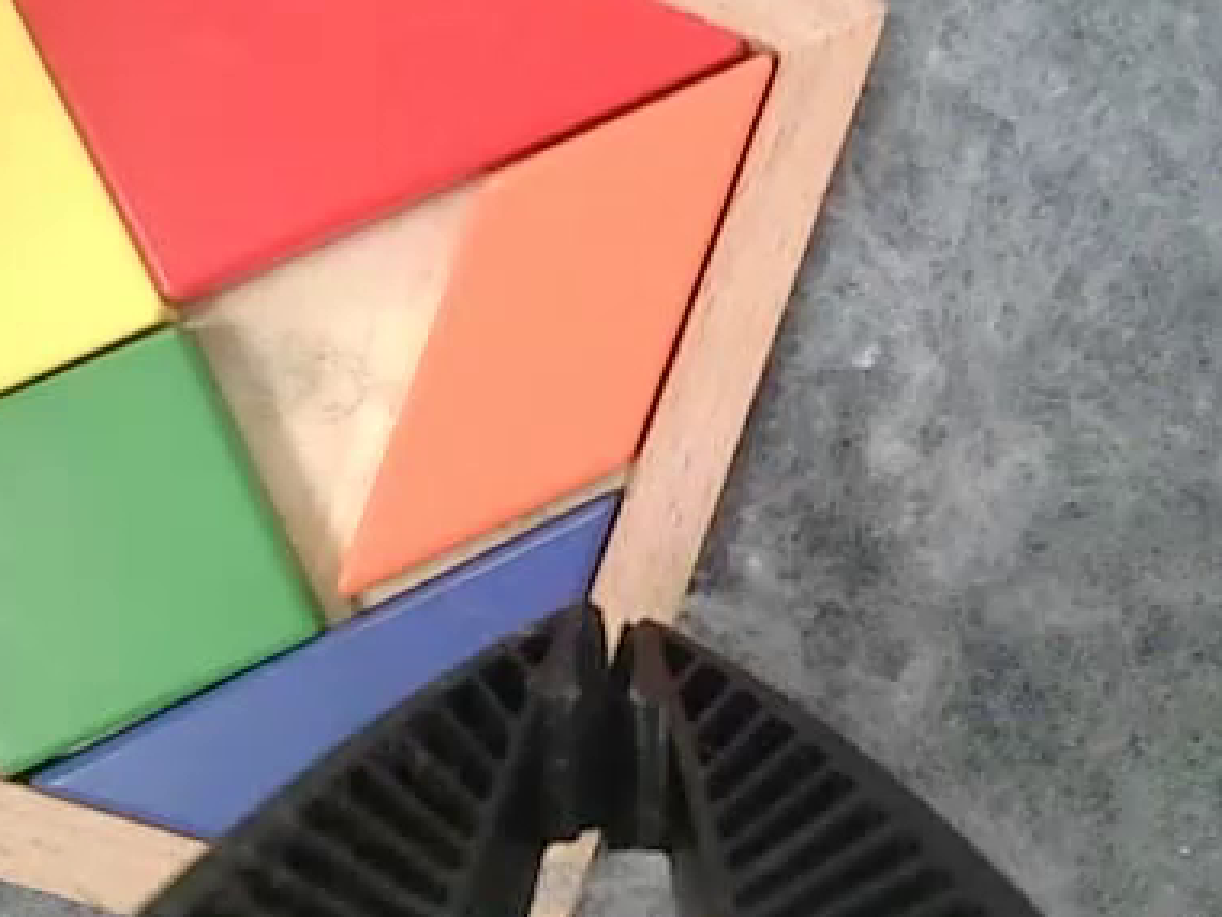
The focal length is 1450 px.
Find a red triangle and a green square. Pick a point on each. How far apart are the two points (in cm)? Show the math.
Red triangle: at (287, 53), depth ≈ 15.3 cm
Green square: at (82, 535), depth ≈ 15.0 cm
Gap across the image ≈ 5.4 cm
Depth gap = 15.3 - 15.0 = 0.3 cm
Total distance = √(gap across the image² + depth gap²) = √(5.4² + 0.3²) = 5.4 cm
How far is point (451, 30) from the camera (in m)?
0.16
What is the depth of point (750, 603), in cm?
17.0
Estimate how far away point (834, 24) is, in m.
0.16
